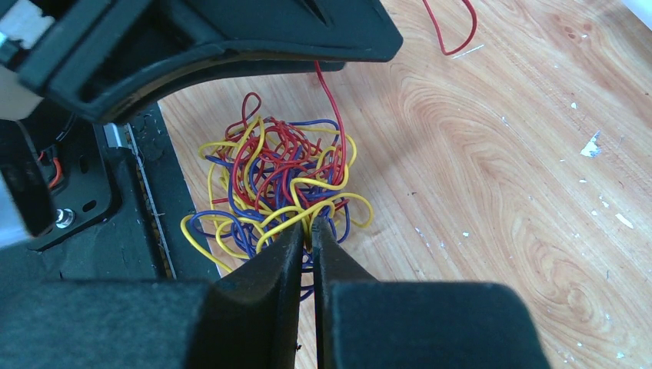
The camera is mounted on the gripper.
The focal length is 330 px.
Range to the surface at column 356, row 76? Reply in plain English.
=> Roughly 9.1 inches.
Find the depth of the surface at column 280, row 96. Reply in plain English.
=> It's about 9.4 inches away.
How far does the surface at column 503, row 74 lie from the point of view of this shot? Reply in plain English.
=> The depth is 8.3 inches.
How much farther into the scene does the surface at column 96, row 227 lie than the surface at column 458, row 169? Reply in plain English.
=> Roughly 1.3 inches.
